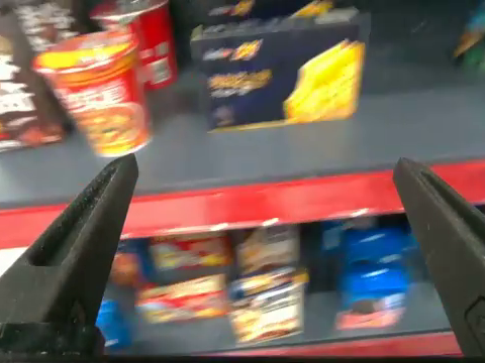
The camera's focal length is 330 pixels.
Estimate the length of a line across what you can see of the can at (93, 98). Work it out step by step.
True size ≈ 12.2 cm
Edge pixels: (82, 36), (103, 155)
Size in the image = √((103 − 82)² + (155 − 36)²) = 121 px
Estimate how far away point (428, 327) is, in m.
0.578
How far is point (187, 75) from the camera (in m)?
0.469
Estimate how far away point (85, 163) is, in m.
0.349
